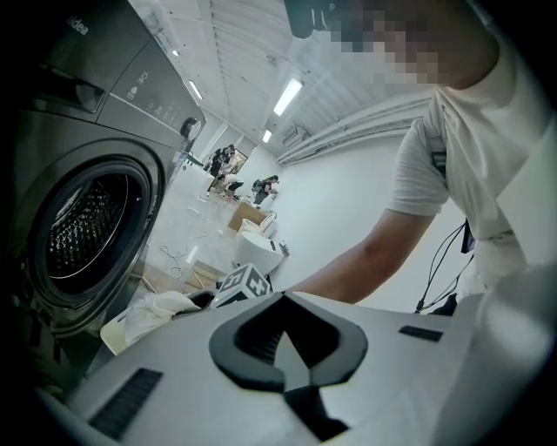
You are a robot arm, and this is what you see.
- farther one between pixel 350,187 and pixel 232,180: Pixel 232,180
- pixel 289,145 z distance from camera: 3.47m
- pixel 365,225 observed depth: 1.08m
- pixel 209,118 observed depth: 3.83m
- closest to lens, pixel 240,275 or pixel 375,124: Pixel 240,275
- distance from pixel 209,118 to pixel 375,124: 5.54m
